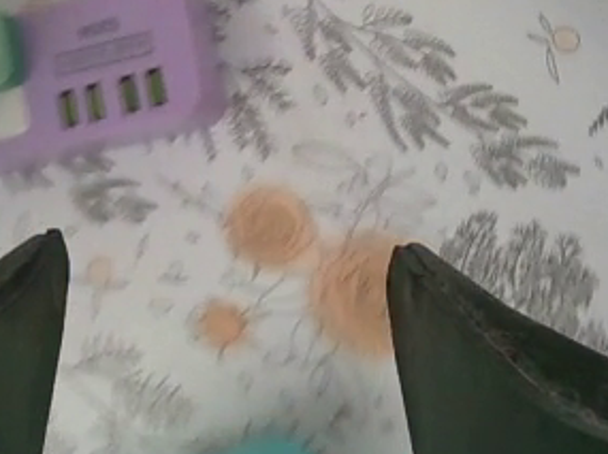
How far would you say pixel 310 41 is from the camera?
0.288 meters

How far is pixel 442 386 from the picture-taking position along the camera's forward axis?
11.4 centimetres

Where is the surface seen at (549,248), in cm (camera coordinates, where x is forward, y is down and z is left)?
(27.8, 0.6, -7.8)

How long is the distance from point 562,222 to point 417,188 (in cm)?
4.7

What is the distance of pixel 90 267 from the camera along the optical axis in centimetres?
30.4

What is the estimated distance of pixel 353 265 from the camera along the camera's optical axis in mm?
289

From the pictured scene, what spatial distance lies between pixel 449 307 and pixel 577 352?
19mm

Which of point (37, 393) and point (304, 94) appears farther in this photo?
point (304, 94)

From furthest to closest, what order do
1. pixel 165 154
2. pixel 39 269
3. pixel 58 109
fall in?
pixel 165 154
pixel 58 109
pixel 39 269

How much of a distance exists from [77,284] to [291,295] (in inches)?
3.12

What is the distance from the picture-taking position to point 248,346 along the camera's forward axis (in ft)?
0.970

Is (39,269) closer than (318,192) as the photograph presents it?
Yes

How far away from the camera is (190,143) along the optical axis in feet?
0.973

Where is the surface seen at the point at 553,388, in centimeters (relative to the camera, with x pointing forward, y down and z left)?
(8.6, 1.6, -2.4)

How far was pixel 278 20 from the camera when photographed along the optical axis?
0.290 m

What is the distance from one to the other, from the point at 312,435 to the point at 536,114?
13.1 centimetres

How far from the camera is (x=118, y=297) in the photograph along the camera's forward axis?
303mm

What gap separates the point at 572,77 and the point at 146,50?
0.138 metres

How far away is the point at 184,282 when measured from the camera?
11.76 inches

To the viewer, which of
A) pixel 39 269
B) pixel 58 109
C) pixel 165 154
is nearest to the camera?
pixel 39 269

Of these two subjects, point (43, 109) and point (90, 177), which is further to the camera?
point (90, 177)

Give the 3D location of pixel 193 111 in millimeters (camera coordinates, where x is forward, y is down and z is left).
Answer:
(267, -37, 36)

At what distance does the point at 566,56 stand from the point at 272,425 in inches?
6.21
